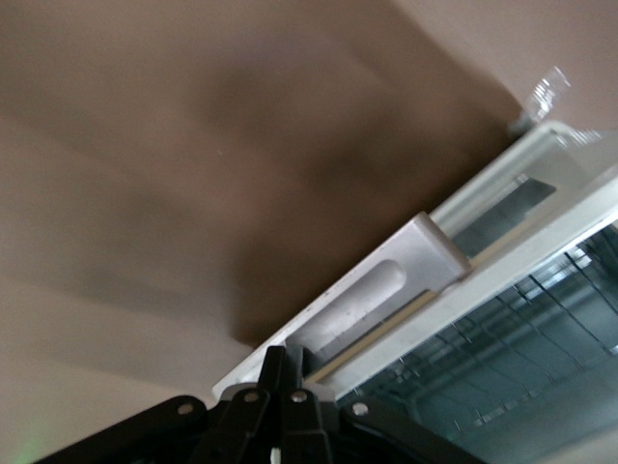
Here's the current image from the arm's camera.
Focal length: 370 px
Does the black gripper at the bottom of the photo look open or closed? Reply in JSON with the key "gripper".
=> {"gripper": "closed"}
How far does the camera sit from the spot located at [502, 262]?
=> 18.0 cm
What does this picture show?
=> A black robot gripper is beside a white-framed appliance or cabinet with a pale handle and a wire rack inside, against a plain brownish surface.
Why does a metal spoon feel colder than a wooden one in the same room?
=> Metal conducts heat away from your hand faster than wood does.
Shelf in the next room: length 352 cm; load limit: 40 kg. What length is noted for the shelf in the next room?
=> 352 cm
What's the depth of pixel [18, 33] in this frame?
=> 18.4 cm
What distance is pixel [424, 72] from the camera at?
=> 23.2 cm
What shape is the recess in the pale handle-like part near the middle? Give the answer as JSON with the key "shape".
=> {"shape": "elongated with rounded ends"}
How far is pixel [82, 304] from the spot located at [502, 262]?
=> 31.3 cm
